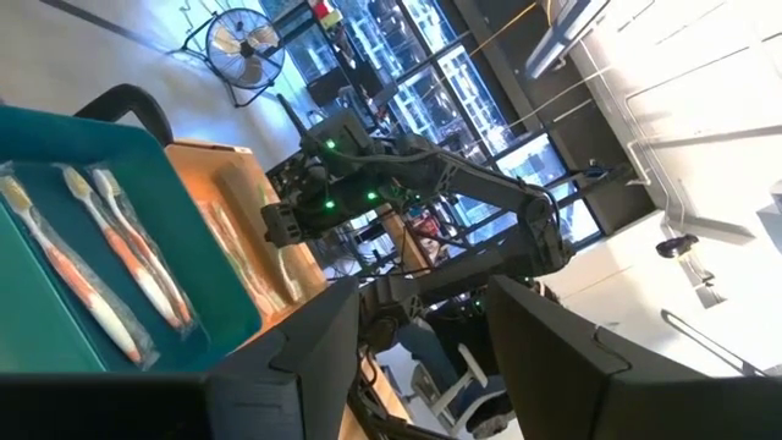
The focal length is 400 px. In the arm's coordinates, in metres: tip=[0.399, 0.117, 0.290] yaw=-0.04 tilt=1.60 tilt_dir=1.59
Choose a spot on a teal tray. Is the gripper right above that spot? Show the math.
Teal tray: pixel (53, 336)
Spot straight below the gripper: below the image
Error right in the image ≈ -0.048 m
Error up in the image ≈ 0.123 m
Image right, in the arm's axes = (cos(yaw), sin(yaw)) = (cos(-0.04), sin(-0.04)) = (0.999, -0.040)
Image up, in the arm's axes = (-sin(yaw), cos(yaw)) = (0.040, 0.999)
Move = error right × image right + error up × image up = -0.048 × (0.999, -0.040) + 0.123 × (0.040, 0.999) = (-0.043, 0.125) m
Target = tip + move = (0.399, 0.117) + (-0.043, 0.125) = (0.356, 0.242) m
Length of the move = √((-0.043)² + 0.125²) = 0.132 m
Lined up (within 0.02 m)? 0.132 ≥ 0.02, so no
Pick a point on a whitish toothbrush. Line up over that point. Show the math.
Whitish toothbrush: pixel (106, 183)
Spot straight below the gripper: below the image
Error right in the image ≈ -0.147 m
Error up in the image ≈ 0.302 m
Image right, in the arm's axes = (cos(yaw), sin(yaw)) = (cos(-0.04), sin(-0.04)) = (0.999, -0.040)
Image up, in the arm's axes = (-sin(yaw), cos(yaw)) = (0.040, 0.999)
Move = error right × image right + error up × image up = -0.147 × (0.999, -0.040) + 0.302 × (0.040, 0.999) = (-0.135, 0.308) m
Target = tip + move = (0.399, 0.117) + (-0.135, 0.308) = (0.264, 0.425) m
Length of the move = √((-0.135)² + 0.308²) = 0.336 m
Lined up already (within 0.02 m)? 0.336 ≥ 0.02, so no
